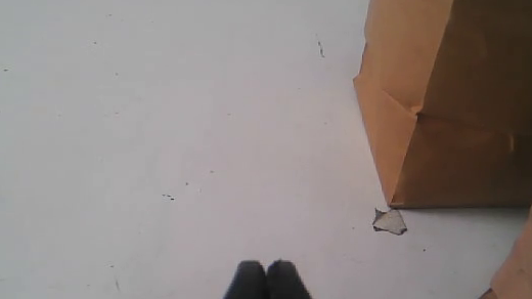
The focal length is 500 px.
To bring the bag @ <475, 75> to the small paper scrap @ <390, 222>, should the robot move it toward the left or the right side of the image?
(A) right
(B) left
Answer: (B) left
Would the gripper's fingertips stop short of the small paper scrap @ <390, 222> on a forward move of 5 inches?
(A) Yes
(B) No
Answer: (A) Yes
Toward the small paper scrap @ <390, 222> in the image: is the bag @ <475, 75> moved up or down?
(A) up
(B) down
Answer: (B) down
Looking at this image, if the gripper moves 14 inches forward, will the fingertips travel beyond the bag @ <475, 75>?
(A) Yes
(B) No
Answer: (A) Yes
